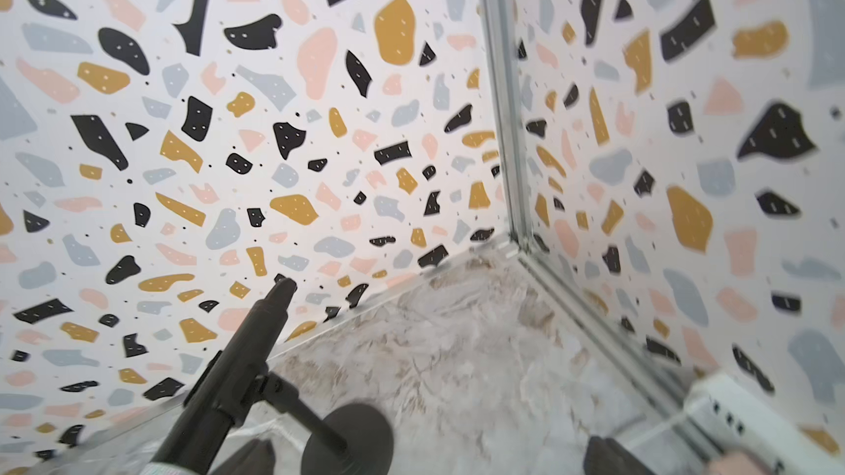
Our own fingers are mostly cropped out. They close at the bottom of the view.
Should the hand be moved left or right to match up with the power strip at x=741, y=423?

Right

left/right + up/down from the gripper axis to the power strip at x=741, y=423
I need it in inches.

Right 10.8 inches and down 6.4 inches

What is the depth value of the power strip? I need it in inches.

About 11.7 inches

